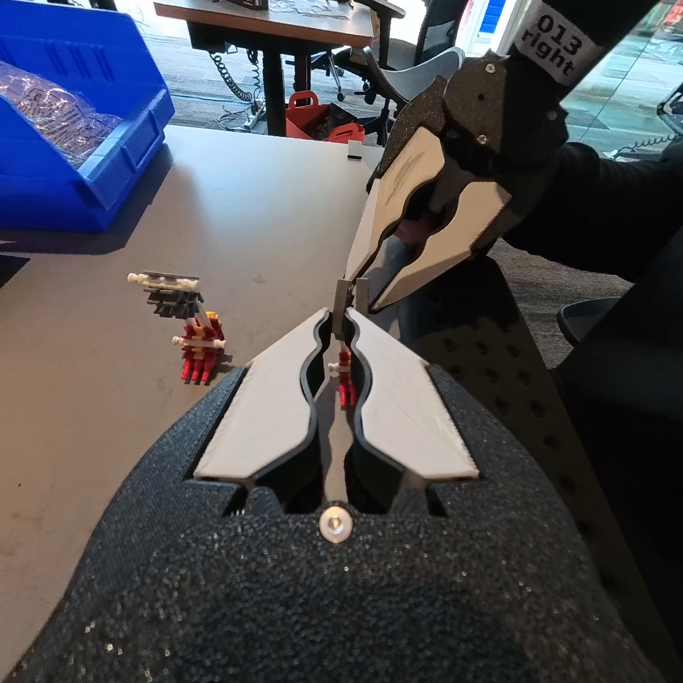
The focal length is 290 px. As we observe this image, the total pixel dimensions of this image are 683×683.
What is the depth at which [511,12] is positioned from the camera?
2.722 meters

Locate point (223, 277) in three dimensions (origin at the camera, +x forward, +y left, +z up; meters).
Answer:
(0.241, 0.099, 0.054)

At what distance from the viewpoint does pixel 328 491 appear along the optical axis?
0.160 metres

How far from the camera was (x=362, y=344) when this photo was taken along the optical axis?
10.6 cm

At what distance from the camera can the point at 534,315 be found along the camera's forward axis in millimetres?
1273

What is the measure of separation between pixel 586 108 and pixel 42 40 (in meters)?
4.097

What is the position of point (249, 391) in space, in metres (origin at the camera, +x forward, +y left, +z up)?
(0.085, 0.027, -0.015)

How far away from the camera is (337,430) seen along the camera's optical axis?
18.0 cm

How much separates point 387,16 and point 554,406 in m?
1.786

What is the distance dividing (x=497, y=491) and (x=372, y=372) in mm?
45

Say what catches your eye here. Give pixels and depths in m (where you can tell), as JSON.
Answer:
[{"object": "blue bin", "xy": [74, 148], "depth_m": 0.255}, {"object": "small construction-toy assembly", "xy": [345, 373]}, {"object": "grey table", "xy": [258, 221], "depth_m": 0.287}]

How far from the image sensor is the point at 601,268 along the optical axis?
0.312m

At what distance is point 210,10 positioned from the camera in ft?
3.252

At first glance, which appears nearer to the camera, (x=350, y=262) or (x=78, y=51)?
(x=350, y=262)

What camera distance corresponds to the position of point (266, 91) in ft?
3.973

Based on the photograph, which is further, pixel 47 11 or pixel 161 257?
pixel 47 11

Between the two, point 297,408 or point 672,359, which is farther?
point 672,359

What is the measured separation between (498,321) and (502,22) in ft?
14.420
